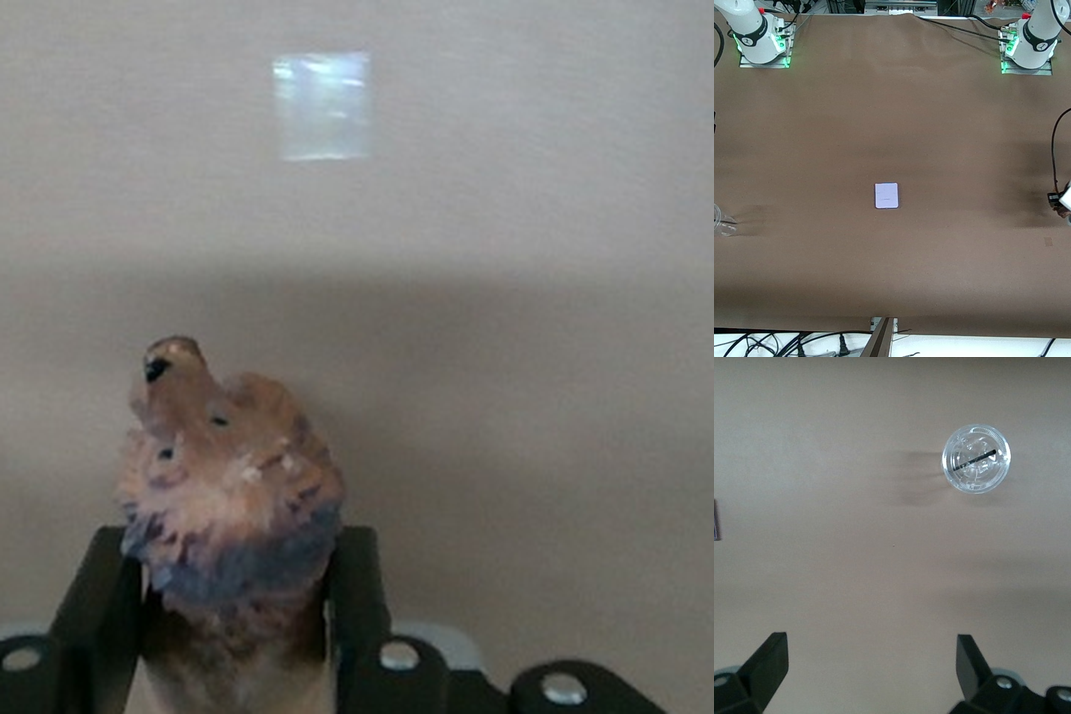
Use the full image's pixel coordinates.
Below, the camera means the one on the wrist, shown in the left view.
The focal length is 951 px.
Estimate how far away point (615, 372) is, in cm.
26.7
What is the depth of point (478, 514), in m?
0.273
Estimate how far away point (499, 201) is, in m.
0.267
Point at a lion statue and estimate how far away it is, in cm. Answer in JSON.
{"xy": [228, 485], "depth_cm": 12.9}
